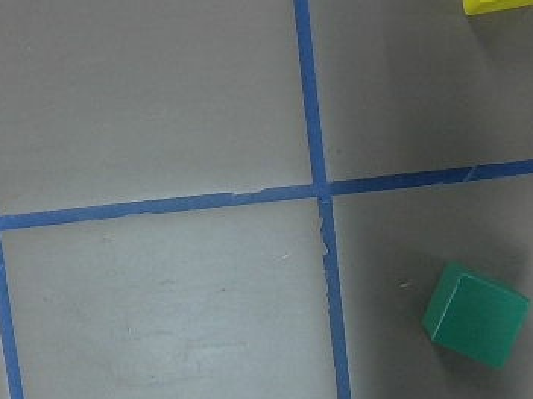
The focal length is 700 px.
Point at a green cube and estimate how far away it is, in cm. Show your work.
Location: (476, 316)
Edges: (433, 297), (516, 334)
Apparent size = √((516 - 433)² + (334 - 297)²) = 91 px
True size ≈ 5.7 cm
Distance from the camera = focal length · true size / apparent size = 700 · 5.7 / 91 = 43.8 cm
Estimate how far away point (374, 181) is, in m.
0.495
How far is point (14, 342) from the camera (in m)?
0.517
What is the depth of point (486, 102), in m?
0.486
